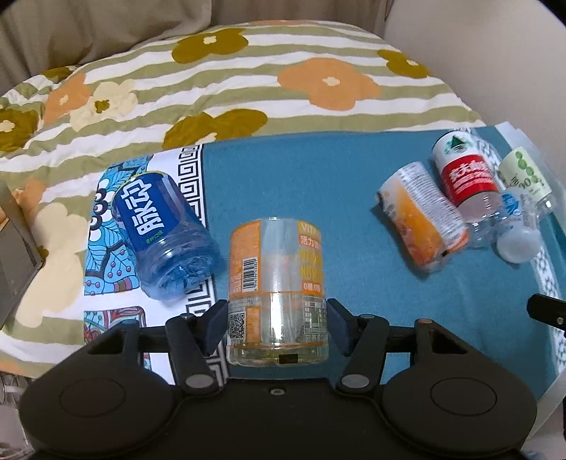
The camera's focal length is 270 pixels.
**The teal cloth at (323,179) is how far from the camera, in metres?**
Depth: 0.256 m.

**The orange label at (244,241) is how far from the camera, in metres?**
Depth: 0.139 m.

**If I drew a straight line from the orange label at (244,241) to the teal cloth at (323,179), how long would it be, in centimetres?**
Straight line: 14.7 cm.

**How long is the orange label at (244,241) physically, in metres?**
Probably 0.038 m.

